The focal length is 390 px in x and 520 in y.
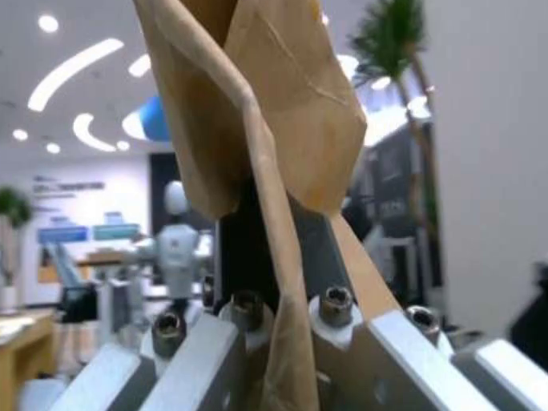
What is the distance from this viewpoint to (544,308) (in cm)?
138.6

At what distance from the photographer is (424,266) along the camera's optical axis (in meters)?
2.492

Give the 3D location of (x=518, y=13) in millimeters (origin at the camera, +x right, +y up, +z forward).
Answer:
(845, 503, 1459)

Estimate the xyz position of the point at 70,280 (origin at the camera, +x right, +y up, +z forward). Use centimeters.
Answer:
(-146.2, -40.3, 266.4)

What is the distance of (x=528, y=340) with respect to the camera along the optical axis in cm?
143.4

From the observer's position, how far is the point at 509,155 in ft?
5.053

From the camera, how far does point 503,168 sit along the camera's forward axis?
61.72 inches

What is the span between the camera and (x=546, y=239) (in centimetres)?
141.8

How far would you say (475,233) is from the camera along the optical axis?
1.734 meters

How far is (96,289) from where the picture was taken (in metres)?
2.687

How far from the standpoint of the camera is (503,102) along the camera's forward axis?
1.546 meters

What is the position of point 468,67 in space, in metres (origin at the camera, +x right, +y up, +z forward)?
(0.793, 0.427, 1.705)
